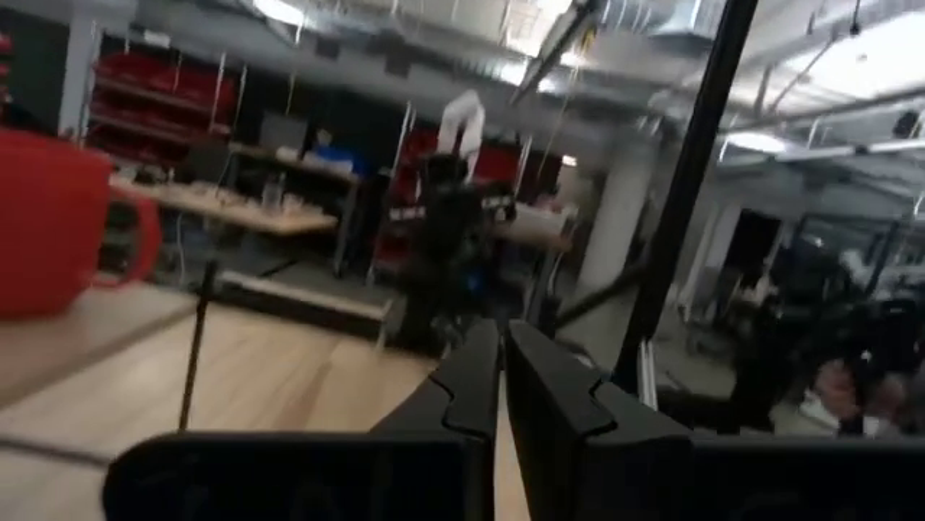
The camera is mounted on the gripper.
Give the fingertip-relative position of the red mug, gripper frame. A rough figure will do.
Answer: left 222 millimeters, up 10 millimeters and forward 141 millimeters
